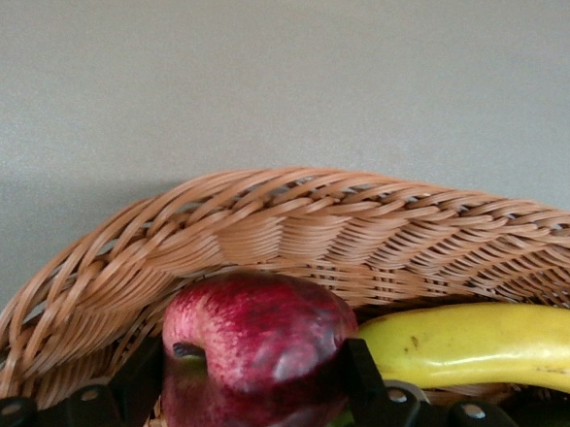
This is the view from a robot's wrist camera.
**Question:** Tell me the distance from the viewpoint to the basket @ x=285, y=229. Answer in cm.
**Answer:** Approximately 14.2cm

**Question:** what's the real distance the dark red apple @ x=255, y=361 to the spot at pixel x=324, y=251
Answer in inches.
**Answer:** Approximately 2.6in

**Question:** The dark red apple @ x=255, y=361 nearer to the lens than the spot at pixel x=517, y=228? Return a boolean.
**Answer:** True

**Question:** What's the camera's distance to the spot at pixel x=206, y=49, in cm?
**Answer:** Approximately 17.9cm

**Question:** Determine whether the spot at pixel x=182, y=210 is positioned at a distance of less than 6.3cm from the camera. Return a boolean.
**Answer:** False

